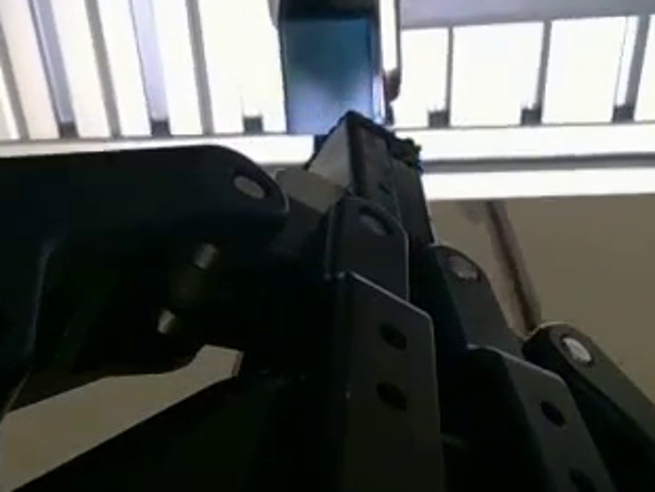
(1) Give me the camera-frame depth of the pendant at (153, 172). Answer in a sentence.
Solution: This photo doesn't show any pendant.
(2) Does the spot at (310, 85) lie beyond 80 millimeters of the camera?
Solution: yes
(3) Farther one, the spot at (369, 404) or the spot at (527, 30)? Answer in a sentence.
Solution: The spot at (527, 30) is further.
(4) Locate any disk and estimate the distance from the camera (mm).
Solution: (333, 74), 173 millimeters
